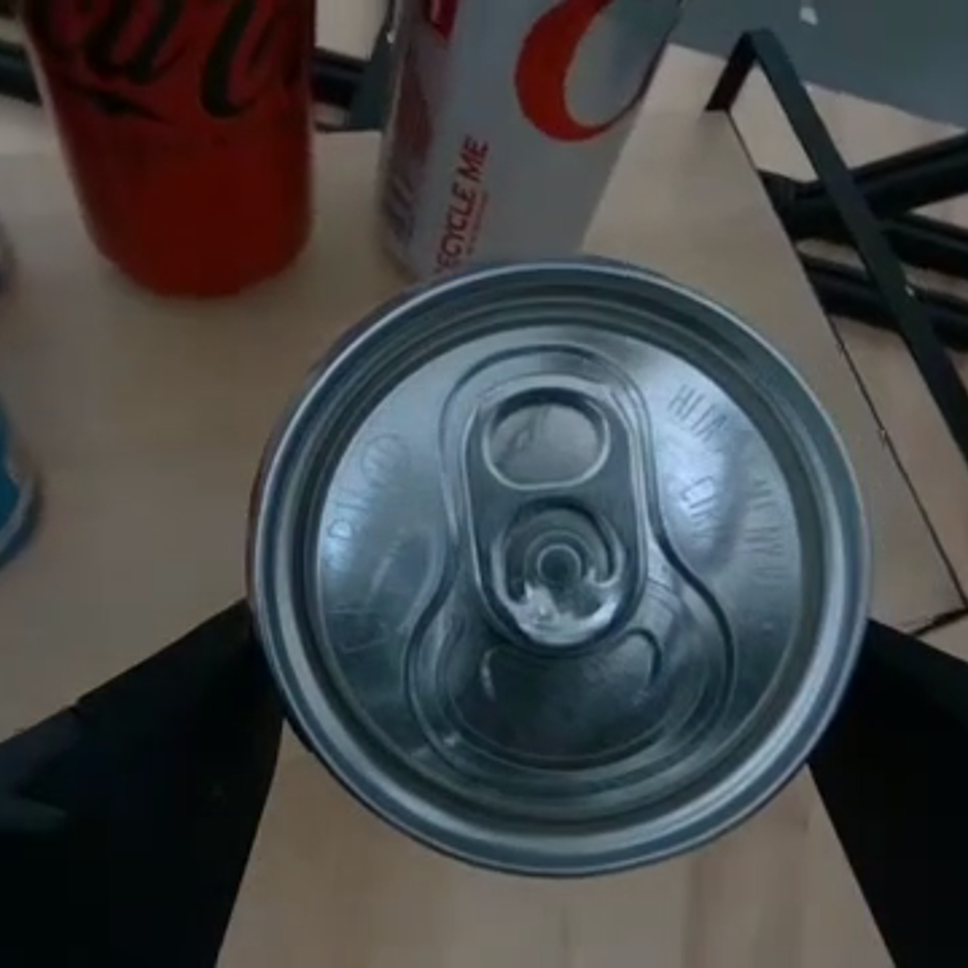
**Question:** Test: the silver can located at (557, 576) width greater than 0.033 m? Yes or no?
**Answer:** Yes.

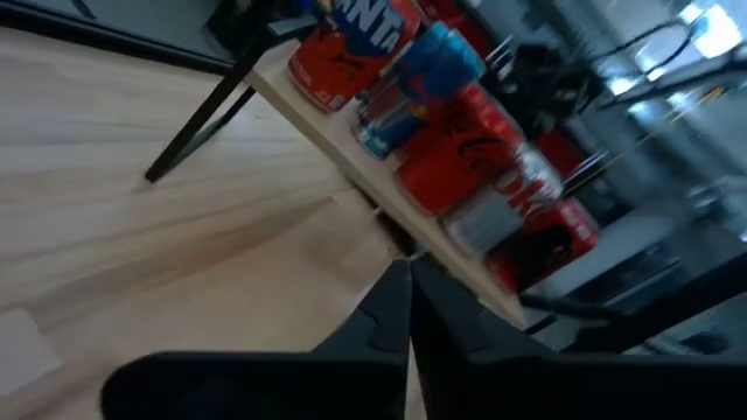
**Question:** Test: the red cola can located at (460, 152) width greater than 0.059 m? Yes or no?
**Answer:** Yes.

